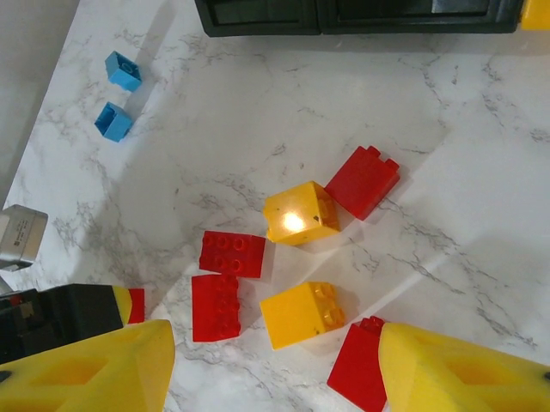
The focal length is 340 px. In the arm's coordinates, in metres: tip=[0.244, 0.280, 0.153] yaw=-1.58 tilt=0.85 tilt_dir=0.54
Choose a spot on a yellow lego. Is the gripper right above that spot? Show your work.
Yellow lego: at (302, 312)
Where the gripper would land: (393, 318)
Offset right in the picture: about -0.046 m
Offset up in the picture: about 0.004 m
Picture right, in the arm's axes = (cos(yaw), sin(yaw)) = (cos(-1.58), sin(-1.58)) = (-0.009, -1.000)
Picture up, in the arm's axes = (-sin(yaw), cos(yaw)) = (1.000, -0.009)
Move = offset right * picture right + offset up * picture up = -0.046 * (-0.009, -1.000) + 0.004 * (1.000, -0.009) = (0.004, 0.046) m
New position = tip + move = (0.244, 0.280) + (0.004, 0.046) = (0.248, 0.326) m
Distance to move = sqrt(0.004^2 + 0.046^2) = 0.046 m
Lined up (within 0.02 m)? 0.046 >= 0.02, so no
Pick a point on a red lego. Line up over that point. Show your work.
Red lego: at (365, 178)
Where the gripper would land: (393, 318)
Offset right in the picture: about -0.007 m
Offset up in the picture: about 0.087 m
Picture right, in the arm's axes = (cos(yaw), sin(yaw)) = (cos(-1.58), sin(-1.58)) = (-0.009, -1.000)
Picture up, in the arm's axes = (-sin(yaw), cos(yaw)) = (1.000, -0.009)
Move = offset right * picture right + offset up * picture up = -0.007 * (-0.009, -1.000) + 0.087 * (1.000, -0.009) = (0.087, 0.006) m
New position = tip + move = (0.244, 0.280) + (0.087, 0.006) = (0.331, 0.286) m
Distance to move = sqrt(0.087^2 + 0.006^2) = 0.087 m
Lined up already (within 0.02 m)? 0.087 >= 0.02, so no
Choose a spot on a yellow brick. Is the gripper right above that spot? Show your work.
Yellow brick: at (301, 214)
Where the gripper would land: (393, 318)
Offset right in the picture: about -0.046 m
Offset up in the picture: about 0.065 m
Picture right, in the arm's axes = (cos(yaw), sin(yaw)) = (cos(-1.58), sin(-1.58)) = (-0.009, -1.000)
Picture up, in the arm's axes = (-sin(yaw), cos(yaw)) = (1.000, -0.009)
Move = offset right * picture right + offset up * picture up = -0.046 * (-0.009, -1.000) + 0.065 * (1.000, -0.009) = (0.065, 0.045) m
New position = tip + move = (0.244, 0.280) + (0.065, 0.045) = (0.309, 0.325) m
Distance to move = sqrt(0.065^2 + 0.045^2) = 0.079 m
Lined up (within 0.02 m)? 0.079 >= 0.02, so no
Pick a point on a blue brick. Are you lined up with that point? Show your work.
Blue brick: at (123, 72)
Where the gripper would land: (393, 318)
Offset right in the picture: about -0.264 m
Offset up in the picture: about 0.256 m
Picture right, in the arm's axes = (cos(yaw), sin(yaw)) = (cos(-1.58), sin(-1.58)) = (-0.009, -1.000)
Picture up, in the arm's axes = (-sin(yaw), cos(yaw)) = (1.000, -0.009)
Move = offset right * picture right + offset up * picture up = -0.264 * (-0.009, -1.000) + 0.256 * (1.000, -0.009) = (0.258, 0.262) m
New position = tip + move = (0.244, 0.280) + (0.258, 0.262) = (0.502, 0.542) m
Distance to move = sqrt(0.258^2 + 0.262^2) = 0.368 m
Lined up (within 0.02 m)? 0.368 >= 0.02, so no
